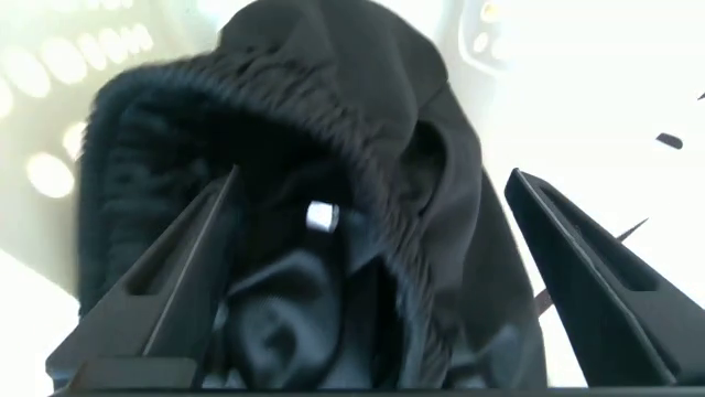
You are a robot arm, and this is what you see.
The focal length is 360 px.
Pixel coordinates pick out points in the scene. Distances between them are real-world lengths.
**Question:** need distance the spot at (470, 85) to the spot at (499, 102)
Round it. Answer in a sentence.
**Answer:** I'd say 4 centimeters.

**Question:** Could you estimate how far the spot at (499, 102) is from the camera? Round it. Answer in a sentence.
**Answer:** It's 36 centimeters away.

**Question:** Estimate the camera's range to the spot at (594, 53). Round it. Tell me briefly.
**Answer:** Depth: 30 centimeters.

